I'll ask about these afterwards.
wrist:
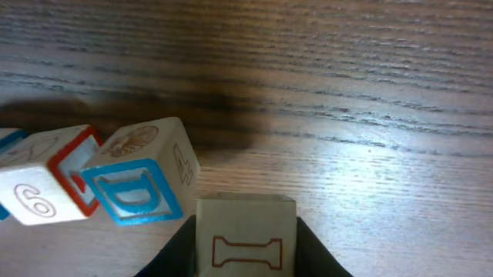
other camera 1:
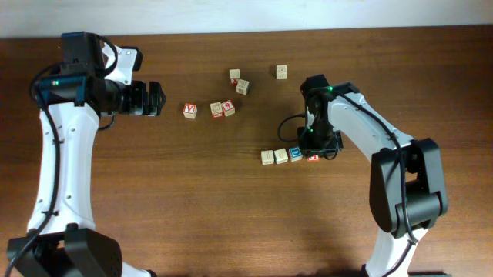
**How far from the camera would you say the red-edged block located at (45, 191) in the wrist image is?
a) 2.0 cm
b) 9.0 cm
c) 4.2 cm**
b

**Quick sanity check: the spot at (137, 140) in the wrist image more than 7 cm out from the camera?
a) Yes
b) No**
a

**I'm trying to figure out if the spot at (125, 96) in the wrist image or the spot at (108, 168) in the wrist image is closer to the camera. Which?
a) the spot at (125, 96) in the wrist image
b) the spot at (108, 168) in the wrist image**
b

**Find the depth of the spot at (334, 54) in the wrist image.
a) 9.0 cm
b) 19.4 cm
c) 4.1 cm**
a

